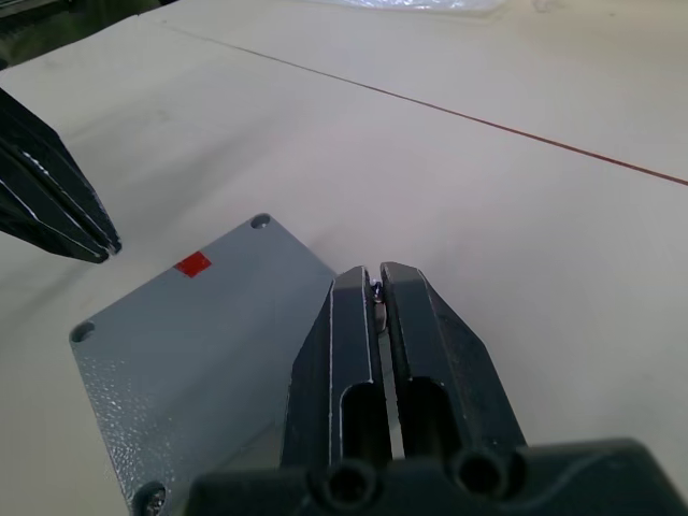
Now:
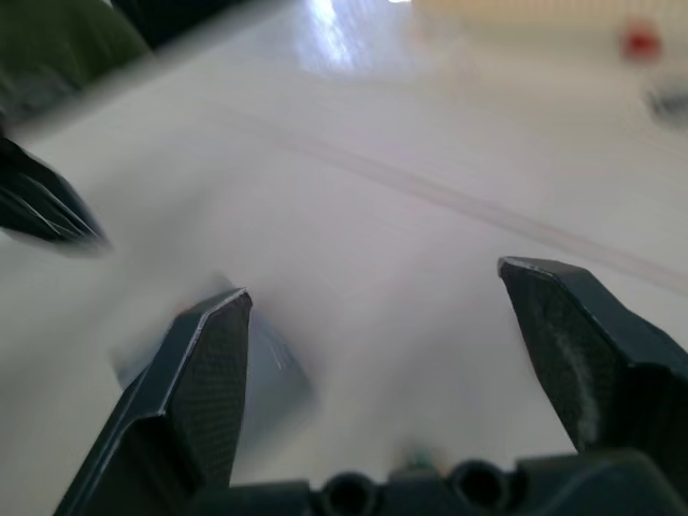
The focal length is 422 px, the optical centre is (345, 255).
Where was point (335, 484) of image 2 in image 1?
on the gripper
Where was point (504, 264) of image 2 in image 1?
on the gripper
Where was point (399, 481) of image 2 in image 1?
on the gripper
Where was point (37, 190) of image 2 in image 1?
moved
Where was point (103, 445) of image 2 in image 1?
on the gripper
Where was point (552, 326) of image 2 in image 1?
on the gripper
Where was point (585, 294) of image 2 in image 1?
on the gripper
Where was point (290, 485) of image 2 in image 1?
on the gripper
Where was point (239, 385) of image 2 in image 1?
on the gripper
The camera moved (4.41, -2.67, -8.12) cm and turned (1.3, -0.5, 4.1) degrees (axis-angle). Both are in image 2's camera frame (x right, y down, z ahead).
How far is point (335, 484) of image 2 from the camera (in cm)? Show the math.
In image 1: it moves with the camera, so can't triangulate
Depth by eye ≈ 6.0 cm
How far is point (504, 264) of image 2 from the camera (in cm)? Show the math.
In image 1: it moves with the camera, so can't triangulate
Depth by eye ≈ 10.4 cm
